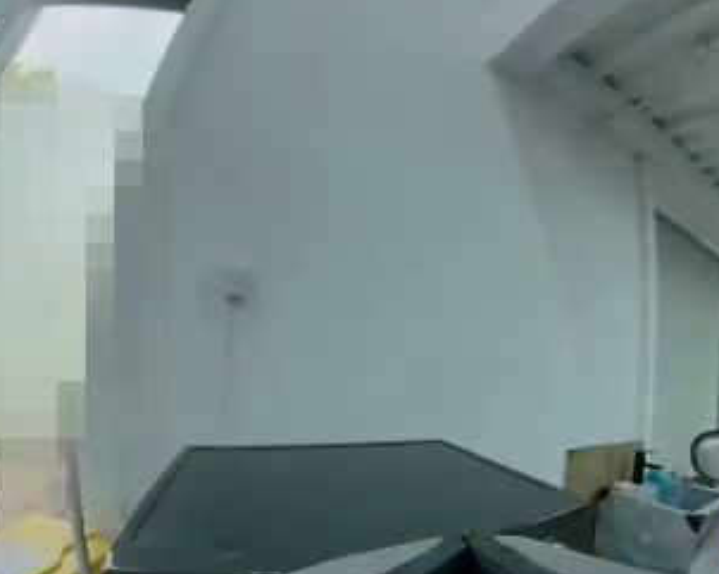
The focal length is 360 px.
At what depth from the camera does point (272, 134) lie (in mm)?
1123

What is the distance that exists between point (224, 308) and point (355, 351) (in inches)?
15.36

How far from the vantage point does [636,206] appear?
170.4cm

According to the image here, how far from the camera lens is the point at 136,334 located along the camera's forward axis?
92.0 centimetres

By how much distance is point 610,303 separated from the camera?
4.924 feet

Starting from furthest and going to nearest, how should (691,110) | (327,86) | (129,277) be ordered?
(691,110) > (327,86) > (129,277)

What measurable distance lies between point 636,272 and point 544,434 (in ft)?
3.648

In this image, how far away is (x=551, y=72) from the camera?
4.880ft

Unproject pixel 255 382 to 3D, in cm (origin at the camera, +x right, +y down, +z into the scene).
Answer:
(-29.2, 25.4, 98.6)

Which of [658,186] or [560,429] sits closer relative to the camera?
[560,429]

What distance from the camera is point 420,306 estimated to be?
46.11 inches

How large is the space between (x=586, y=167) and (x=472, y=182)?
0.771 metres

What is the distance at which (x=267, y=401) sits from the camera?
0.984m

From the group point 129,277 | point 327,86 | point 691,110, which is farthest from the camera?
point 691,110

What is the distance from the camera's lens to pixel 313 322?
1062 mm

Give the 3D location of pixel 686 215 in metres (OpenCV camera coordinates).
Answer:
(2.269, -0.634, 1.940)

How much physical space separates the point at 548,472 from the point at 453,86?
5.420ft

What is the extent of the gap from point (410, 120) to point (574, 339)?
112.6 cm

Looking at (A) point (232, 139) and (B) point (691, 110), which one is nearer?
(A) point (232, 139)

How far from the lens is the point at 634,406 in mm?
1474

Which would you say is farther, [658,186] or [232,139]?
[658,186]

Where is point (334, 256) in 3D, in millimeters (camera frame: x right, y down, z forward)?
(-75, -93, 1116)

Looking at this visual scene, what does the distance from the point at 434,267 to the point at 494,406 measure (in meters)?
0.550
